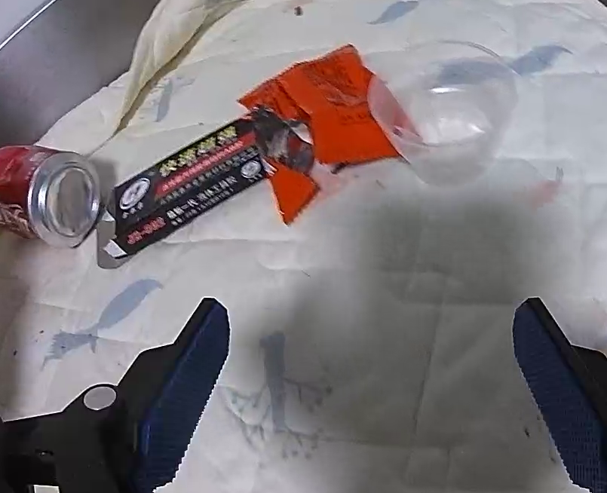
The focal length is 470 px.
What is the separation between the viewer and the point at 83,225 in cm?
29.7

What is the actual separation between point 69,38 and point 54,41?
0.048 ft

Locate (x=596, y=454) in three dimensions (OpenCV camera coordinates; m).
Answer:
(0.048, 0.038, 0.063)

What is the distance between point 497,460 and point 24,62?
43.7 cm

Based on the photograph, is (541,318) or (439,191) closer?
(541,318)

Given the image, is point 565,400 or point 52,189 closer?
point 565,400

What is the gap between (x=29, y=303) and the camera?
296 mm

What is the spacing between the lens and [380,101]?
0.245 metres

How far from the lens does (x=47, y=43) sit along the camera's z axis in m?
0.334

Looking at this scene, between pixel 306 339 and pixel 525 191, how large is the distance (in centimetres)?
12.3

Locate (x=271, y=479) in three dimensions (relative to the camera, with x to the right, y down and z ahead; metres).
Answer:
(-0.016, 0.100, 0.181)

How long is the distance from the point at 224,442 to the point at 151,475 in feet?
0.439

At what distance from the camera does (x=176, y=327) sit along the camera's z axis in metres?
0.238

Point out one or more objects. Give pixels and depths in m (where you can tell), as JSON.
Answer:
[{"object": "black packet", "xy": [190, 185], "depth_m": 0.258}, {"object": "orange wrapper", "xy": [326, 117], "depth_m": 0.226}, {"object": "clear plastic cup", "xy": [447, 117]}]

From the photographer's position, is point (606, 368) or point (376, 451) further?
point (376, 451)

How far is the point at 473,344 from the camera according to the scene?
0.177 m

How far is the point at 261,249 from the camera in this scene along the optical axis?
242 millimetres

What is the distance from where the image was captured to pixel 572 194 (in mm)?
188
